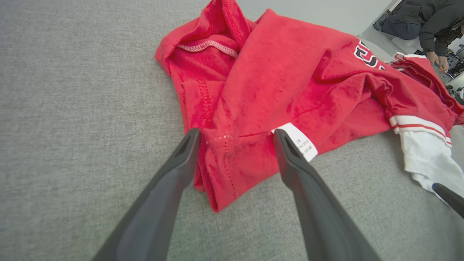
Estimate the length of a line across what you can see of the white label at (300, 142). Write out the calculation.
Real size ~ 3.1 cm
Opposite edges: (284, 124), (314, 157)
Apparent size = sqrt((314 - 284)**2 + (157 - 124)**2) = 45 px
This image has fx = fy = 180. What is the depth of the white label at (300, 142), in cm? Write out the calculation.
Distance = focal length * real size / apparent size = 180 * 3.1 / 45 = 12.4 cm
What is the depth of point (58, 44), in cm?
13.0
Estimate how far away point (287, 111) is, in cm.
13.7
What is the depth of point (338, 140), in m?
0.163
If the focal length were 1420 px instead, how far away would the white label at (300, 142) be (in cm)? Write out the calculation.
Distance = focal length * real size / apparent size = 1420 * 3.1 / 45 = 97.8 cm
